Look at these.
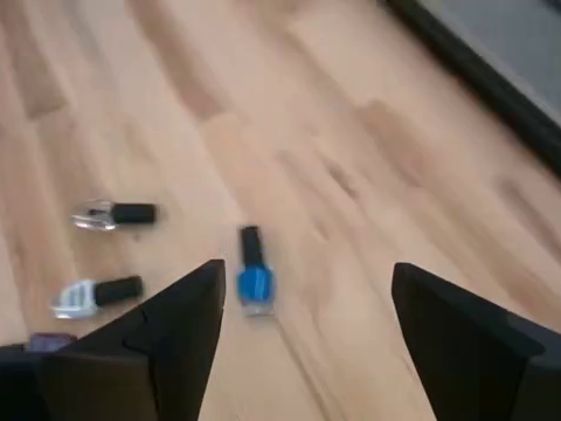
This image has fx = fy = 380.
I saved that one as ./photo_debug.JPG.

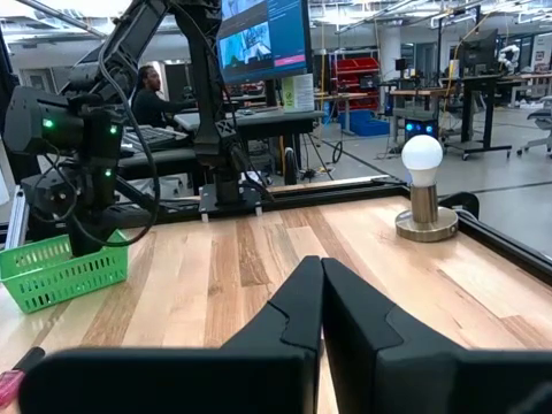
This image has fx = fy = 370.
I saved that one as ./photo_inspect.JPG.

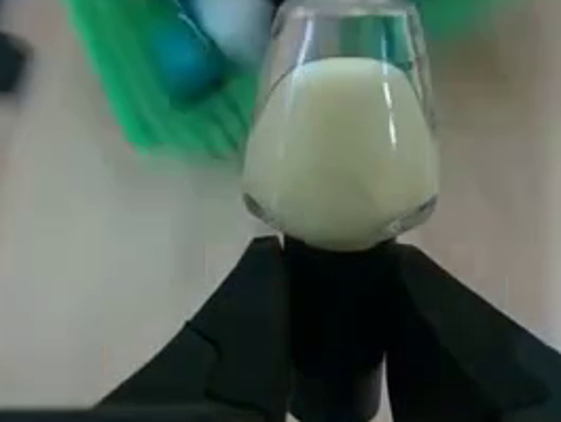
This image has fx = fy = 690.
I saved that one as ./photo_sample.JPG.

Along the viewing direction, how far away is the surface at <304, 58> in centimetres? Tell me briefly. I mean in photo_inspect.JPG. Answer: Approximately 102.0 cm.
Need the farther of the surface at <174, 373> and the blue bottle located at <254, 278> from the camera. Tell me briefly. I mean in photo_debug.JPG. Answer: That's the blue bottle located at <254, 278>.
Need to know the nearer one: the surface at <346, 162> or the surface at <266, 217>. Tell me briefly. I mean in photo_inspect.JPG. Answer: The nearer one is the surface at <266, 217>.
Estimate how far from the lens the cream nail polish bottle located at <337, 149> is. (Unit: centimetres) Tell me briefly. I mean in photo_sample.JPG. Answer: I'd say 8.0 cm.
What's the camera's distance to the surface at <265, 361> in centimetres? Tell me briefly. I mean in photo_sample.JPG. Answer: Roughly 6.8 cm from the viewpoint.
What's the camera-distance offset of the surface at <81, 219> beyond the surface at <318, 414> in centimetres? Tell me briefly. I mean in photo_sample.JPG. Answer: The surface at <81, 219> sits 16.9 cm further back.
